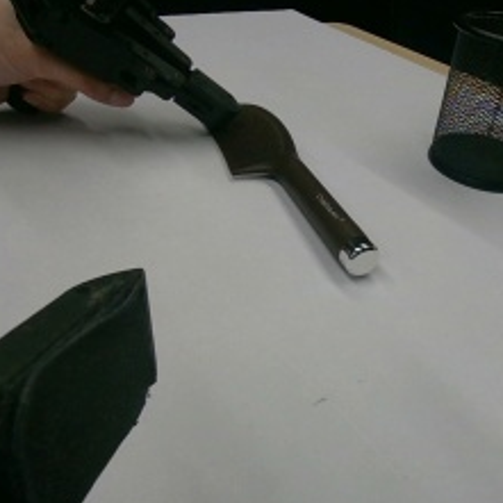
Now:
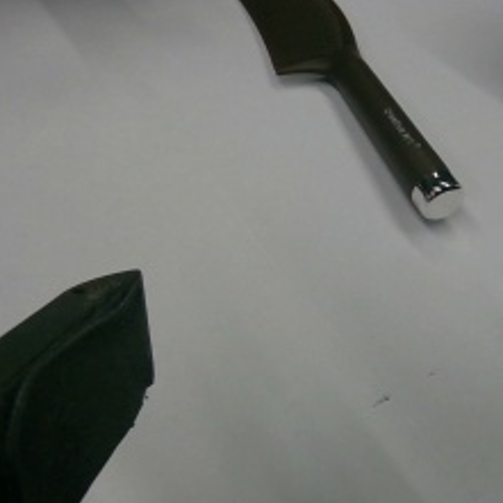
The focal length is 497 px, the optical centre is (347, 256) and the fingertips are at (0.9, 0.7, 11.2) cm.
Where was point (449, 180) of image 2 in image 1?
[367, 243]
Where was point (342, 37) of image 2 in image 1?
[285, 145]
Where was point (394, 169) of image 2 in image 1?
[325, 238]
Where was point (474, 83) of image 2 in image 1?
[389, 182]
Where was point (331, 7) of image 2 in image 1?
[277, 125]
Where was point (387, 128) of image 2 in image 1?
[318, 208]
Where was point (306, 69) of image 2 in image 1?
[255, 170]
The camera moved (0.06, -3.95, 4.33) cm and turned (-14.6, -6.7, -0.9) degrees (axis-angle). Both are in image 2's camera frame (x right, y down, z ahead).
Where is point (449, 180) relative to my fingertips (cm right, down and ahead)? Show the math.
In image 1: (367, 243)
Lens distortion: small
With the camera's turn undone = (367, 243) rotated by (14.6, 6.7, 0.9) degrees = (429, 112)
Parallax in y = 112 − 180 = -68 px
Pixels from centre = 112 − 256 = -144 px
Depth = (focal length × move down − pixels from centre × move ahead) / parallax = (497 × (-3.95) − (-144) × 4.33) / (-68) = (-1963.15 − (-623.52)) / (-68) = -1339.63 / (-68) = 19.7 cm
Right of the camera = (x − centre x) × depth / focal length = (449 − 347) × 19.7 / 497 = 4.0 cm
Down from the camera = (y − centre y) × depth / focal length = (180 − 256) × 19.7 / 497 = -3.0 cm
Offset = (right, down, depth) − fingertips = (4.0, -3.0, 19.7) − (0.9, 0.7, 11.2) = (3.1, -3.7, 8.5) cm
Between the fingers? no
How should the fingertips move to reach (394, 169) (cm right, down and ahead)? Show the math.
In image 1: (325, 238)
Lens distortion: small
With the camera's turn undone = (325, 238) rotated by (14.6, 6.7, 0.9) degrees = (385, 107)
Parallax in y = 107 − 169 = -62 px
Pixels from centre = 107 − 256 = -149 px
Depth = (focal length × move down − pixels from centre × move ahead) / parallax = (497 × (-3.95) − (-149) × 4.33) / (-62) = (-1963.15 − (-645.17)) / (-62) = -1317.98 / (-62) = 21.3 cm
Right of the camera = (x − centre x) × depth / focal length = (394 − 347) × 21.3 / 497 = 2.0 cm
Down from the camera = (y − centre y) × depth / focal length = (169 − 256) × 21.3 / 497 = -3.7 cm
Offset = (right, down, depth) − fingertips = (2.0, -3.7, 21.3) − (0.9, 0.7, 11.2) = (1.1, -4.4, 10.1) cm
Between the fingers? no
